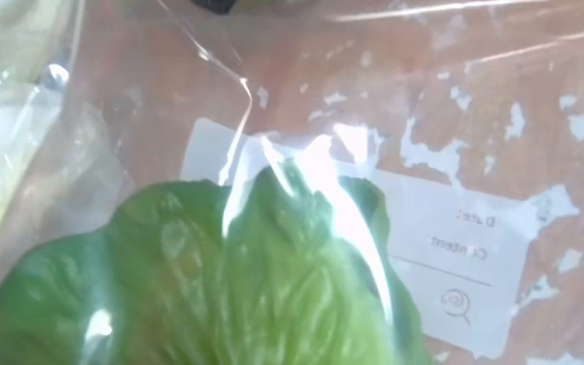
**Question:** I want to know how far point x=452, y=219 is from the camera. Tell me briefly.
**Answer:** That's 17.6 cm.

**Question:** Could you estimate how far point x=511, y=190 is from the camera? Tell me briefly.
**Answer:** I'd say 17.3 cm.

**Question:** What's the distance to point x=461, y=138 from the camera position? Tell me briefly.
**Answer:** 18.5 cm, roughly.

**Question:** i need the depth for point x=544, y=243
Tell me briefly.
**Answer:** Estimated at 16.5 cm.

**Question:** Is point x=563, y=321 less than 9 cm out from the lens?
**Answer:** no

